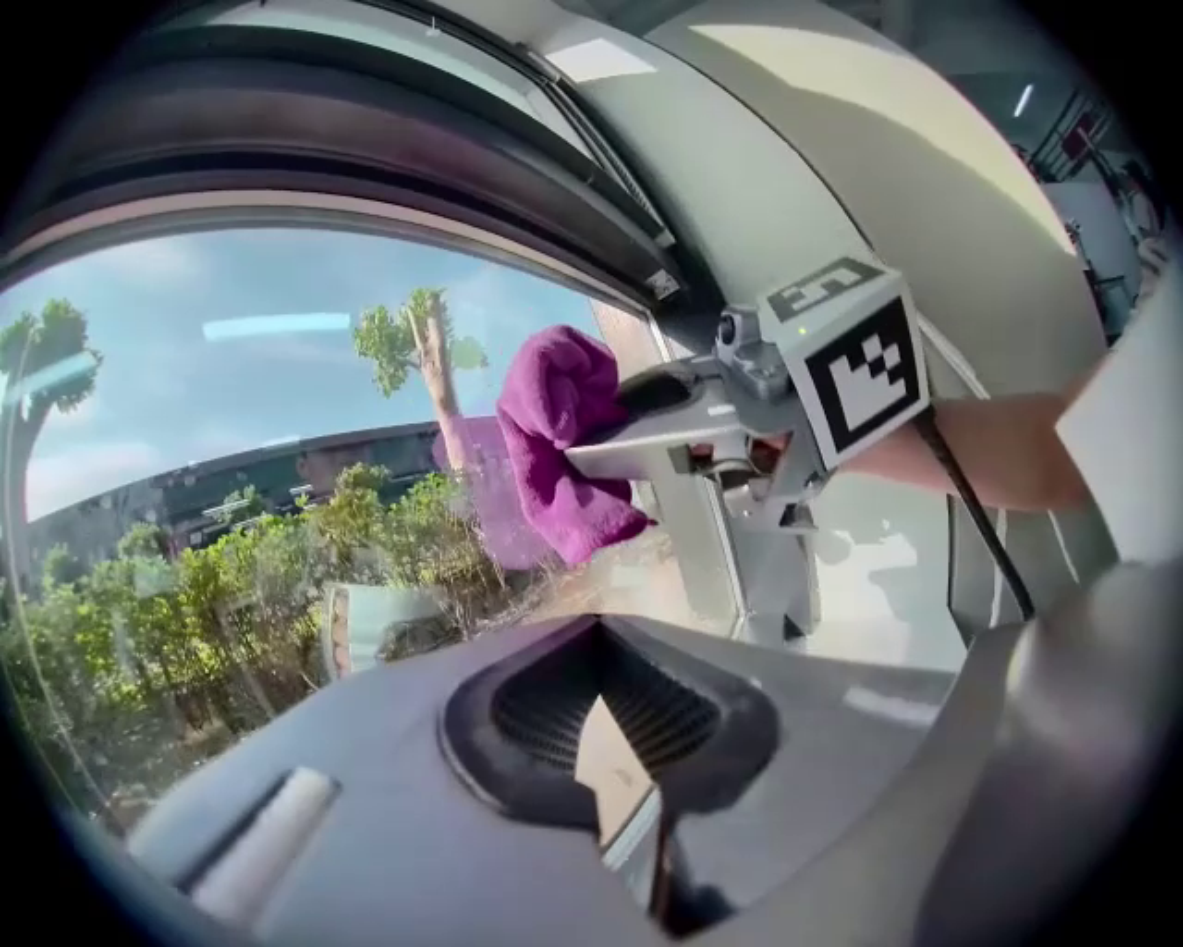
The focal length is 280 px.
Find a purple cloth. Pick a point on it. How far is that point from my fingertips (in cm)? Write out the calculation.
Where the fingertips would meet: at (616, 607), depth ≈ 11.0 cm
Purple cloth: at (561, 383), depth ≈ 14.0 cm
Forward = object depth - fingertip depth = 14.0 - 11.0 = 3.0 cm
Right of the fingertips ≈ -2.7 cm
Down from the fingertips ≈ -10.3 cm
Distance = √(forward² + right² + down²) = √(3.0² + (-2.7)² + (-10.3)²) = 11.1 cm
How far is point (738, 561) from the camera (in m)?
0.44
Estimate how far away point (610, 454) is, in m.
0.15
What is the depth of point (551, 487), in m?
0.16
